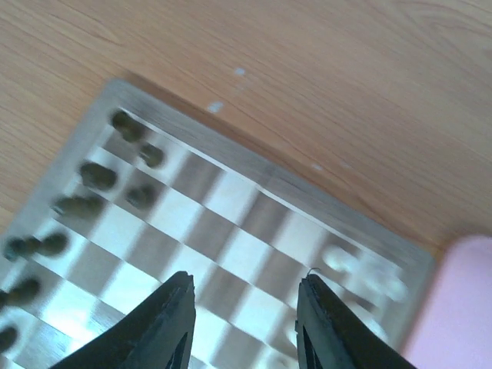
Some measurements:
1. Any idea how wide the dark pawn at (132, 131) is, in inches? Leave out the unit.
0.5
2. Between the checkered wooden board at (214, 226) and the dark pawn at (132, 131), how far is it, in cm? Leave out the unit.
8.8
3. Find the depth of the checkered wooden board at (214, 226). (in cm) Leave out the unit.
21.9
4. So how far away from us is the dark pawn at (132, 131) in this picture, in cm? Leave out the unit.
20.9
